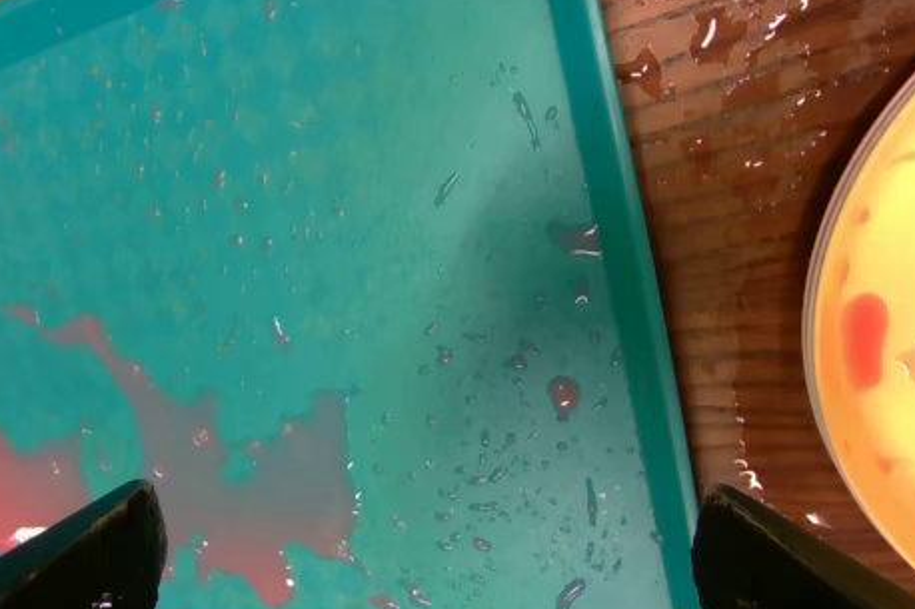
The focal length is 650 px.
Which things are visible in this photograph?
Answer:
A teal tray, reddish liquid, clear droplets, a wooden surface, part of a round yellow item with red spots, and two dark gripper fingers are visible.
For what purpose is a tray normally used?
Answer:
A tray is normally used for carrying or holding items.
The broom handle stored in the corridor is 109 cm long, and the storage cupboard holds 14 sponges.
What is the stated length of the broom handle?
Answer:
109 cm
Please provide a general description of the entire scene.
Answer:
A teal tray with a raised rim rests on a brown wooden surface, and both are wet with droplets and splashes of liquid. A pool of reddish liquid has spread across the lower left part of the tray, and a round yellow item with red spots is partly visible at the right edge. Two dark gripper fingers appear at the bottom of the view.
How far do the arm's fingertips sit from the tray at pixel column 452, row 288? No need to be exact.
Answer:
12 centimeters
